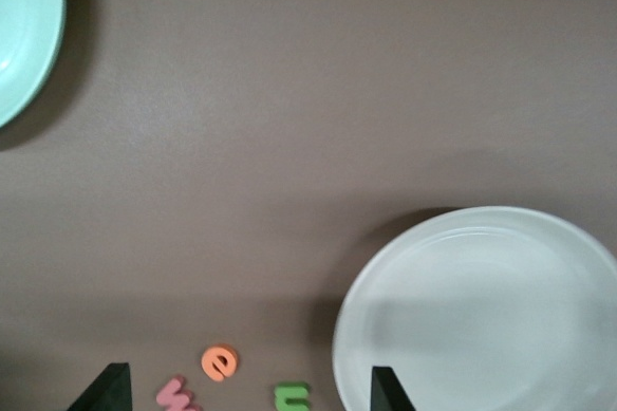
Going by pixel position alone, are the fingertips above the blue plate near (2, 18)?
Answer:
No.
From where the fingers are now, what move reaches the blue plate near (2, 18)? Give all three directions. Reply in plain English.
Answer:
For the jaws to reach the blue plate near (2, 18), they need to travel 174 mm left, 185 mm up and 130 mm forward.
